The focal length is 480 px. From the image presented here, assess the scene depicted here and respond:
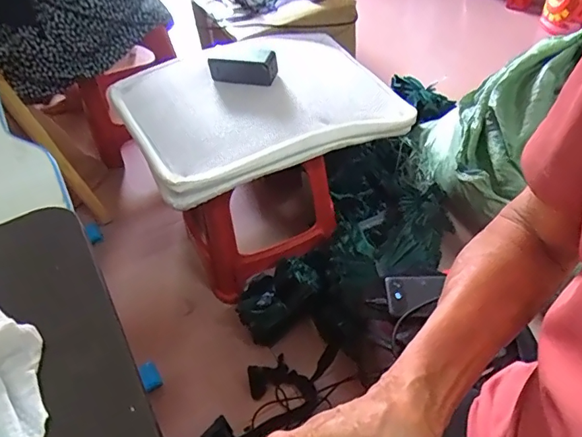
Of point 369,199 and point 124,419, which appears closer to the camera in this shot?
point 124,419

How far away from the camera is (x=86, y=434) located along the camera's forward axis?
0.255 m

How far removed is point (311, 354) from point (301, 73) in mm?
601

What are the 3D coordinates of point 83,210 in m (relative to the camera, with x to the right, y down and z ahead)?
(-0.626, -0.023, 1.462)

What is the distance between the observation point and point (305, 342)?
42.97 inches

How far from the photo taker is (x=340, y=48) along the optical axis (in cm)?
112.0

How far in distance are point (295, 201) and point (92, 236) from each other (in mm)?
611

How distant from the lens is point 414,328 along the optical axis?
71.7 centimetres

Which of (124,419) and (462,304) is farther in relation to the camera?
(462,304)

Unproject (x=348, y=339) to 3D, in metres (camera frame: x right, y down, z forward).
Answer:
(0.113, 0.240, 0.960)

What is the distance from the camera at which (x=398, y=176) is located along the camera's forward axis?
1296 millimetres

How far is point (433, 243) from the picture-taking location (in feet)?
3.741

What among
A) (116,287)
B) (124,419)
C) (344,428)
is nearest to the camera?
(344,428)

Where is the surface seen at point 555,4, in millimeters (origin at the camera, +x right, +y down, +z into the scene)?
(1030, -833, 1885)

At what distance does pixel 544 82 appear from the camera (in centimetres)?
103.8

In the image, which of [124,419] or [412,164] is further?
[412,164]

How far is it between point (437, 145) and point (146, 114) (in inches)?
32.96

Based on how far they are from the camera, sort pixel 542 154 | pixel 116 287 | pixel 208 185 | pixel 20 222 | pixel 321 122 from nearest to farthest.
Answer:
pixel 542 154
pixel 20 222
pixel 208 185
pixel 321 122
pixel 116 287

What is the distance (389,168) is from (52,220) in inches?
40.69

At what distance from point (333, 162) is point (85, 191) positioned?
779 millimetres

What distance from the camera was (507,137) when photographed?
104.8 cm

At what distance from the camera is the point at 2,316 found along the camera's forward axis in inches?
12.28

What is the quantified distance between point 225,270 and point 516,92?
769 millimetres
